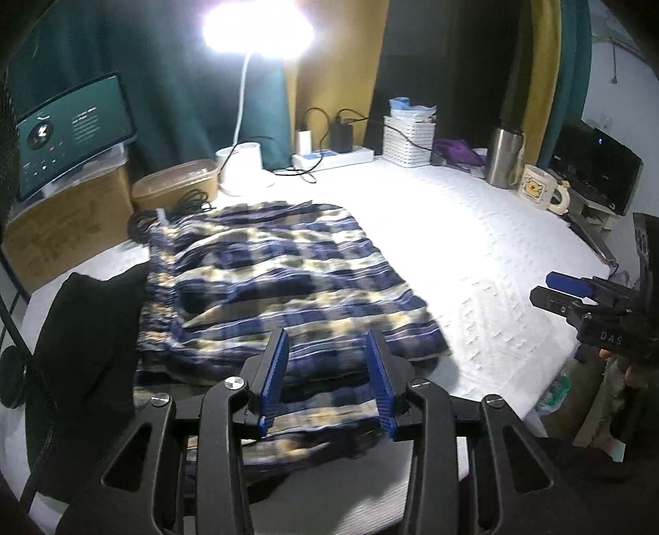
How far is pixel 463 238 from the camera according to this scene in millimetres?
328

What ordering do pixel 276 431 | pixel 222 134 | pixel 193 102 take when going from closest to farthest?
pixel 276 431, pixel 193 102, pixel 222 134

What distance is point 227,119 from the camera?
37.5 centimetres

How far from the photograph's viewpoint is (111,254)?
0.280 metres

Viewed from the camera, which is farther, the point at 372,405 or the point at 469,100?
the point at 469,100

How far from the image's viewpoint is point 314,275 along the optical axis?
0.734 ft

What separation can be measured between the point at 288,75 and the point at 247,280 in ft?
1.201

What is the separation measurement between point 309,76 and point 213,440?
21.81 inches

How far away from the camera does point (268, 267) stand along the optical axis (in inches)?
8.58

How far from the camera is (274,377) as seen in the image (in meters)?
0.086

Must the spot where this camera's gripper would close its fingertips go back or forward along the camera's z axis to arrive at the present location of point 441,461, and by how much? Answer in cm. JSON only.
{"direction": "back", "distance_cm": 8.7}

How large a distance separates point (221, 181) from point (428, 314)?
41.7 cm

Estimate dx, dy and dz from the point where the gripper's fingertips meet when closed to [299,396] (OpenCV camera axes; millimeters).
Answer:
(-18, 43, 15)

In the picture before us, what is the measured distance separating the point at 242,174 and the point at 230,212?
0.753 feet

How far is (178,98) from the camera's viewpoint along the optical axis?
301 millimetres

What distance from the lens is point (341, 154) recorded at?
50.8 cm

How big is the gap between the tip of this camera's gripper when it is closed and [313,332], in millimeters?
47

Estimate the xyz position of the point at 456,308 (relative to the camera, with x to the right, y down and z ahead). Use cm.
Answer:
(13.3, 3.7, 23.8)

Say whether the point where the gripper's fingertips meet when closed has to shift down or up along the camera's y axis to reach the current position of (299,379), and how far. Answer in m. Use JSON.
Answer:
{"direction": "down", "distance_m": 0.034}

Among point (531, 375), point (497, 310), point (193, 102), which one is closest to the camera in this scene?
point (531, 375)

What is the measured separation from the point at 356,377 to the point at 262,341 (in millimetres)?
69

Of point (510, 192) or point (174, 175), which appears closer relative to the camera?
point (174, 175)

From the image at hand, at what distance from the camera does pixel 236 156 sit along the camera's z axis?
402mm

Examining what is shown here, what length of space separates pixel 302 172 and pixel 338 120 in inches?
5.75

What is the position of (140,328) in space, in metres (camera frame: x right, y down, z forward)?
(-0.138, 0.041, 0.145)

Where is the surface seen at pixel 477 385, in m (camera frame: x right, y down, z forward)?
(0.130, 0.098, 0.176)

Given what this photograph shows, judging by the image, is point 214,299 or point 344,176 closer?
point 214,299
